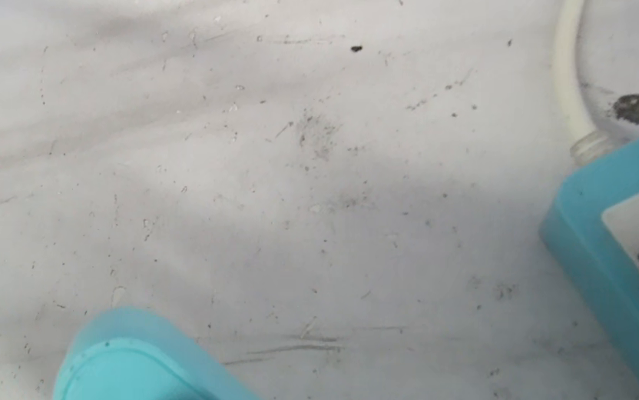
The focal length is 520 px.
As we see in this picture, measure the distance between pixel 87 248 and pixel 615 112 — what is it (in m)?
0.234

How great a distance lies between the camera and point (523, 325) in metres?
0.202

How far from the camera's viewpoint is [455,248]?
0.216m

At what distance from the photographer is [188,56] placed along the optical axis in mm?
284

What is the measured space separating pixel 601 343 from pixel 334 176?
109 mm

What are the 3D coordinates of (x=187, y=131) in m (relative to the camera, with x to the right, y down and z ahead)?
(-0.070, -0.034, 0.268)

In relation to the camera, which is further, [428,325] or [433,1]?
[433,1]

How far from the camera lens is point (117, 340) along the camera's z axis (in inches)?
3.64

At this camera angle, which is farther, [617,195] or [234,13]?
[234,13]

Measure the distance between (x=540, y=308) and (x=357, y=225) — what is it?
0.227 feet

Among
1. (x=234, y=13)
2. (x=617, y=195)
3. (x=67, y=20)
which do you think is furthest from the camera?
(x=67, y=20)

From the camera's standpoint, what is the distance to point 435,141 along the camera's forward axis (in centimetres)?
23.3

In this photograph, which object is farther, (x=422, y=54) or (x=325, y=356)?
(x=422, y=54)

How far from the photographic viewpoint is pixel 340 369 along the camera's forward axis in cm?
21.0

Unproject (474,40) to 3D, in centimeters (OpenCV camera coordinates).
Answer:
(5.9, -6.1, 24.5)

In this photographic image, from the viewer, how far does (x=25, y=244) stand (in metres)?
0.272

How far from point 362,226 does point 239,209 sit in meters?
0.057

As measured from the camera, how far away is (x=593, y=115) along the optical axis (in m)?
0.223

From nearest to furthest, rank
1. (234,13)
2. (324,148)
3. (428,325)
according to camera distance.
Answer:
(428,325)
(324,148)
(234,13)

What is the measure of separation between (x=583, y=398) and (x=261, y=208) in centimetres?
13.4

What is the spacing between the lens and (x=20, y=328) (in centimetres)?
25.3

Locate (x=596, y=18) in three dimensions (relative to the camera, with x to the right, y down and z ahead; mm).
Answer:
(99, -63, 235)
